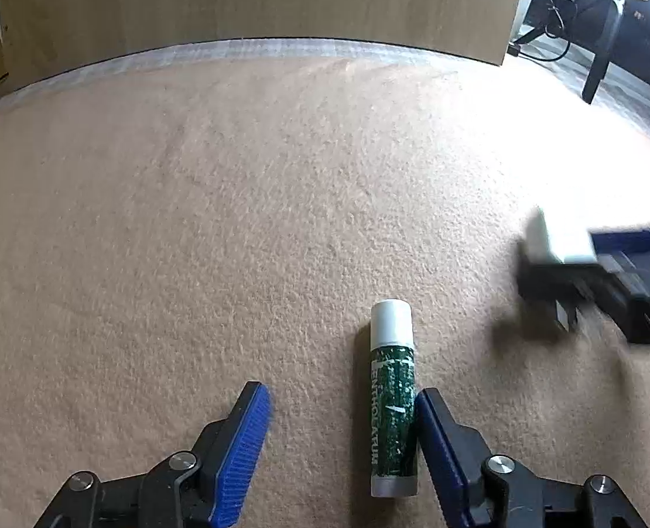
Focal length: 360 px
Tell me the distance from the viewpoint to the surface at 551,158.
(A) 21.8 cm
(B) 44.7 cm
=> (A) 21.8 cm
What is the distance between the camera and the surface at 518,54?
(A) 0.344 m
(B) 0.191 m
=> (A) 0.344 m
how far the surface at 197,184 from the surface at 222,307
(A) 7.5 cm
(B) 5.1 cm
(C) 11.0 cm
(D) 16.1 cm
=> (A) 7.5 cm
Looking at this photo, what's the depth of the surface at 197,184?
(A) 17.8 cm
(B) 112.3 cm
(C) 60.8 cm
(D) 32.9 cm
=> (A) 17.8 cm
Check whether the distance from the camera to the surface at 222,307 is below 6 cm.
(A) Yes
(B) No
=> (B) No
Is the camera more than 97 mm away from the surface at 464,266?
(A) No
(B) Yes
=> (B) Yes
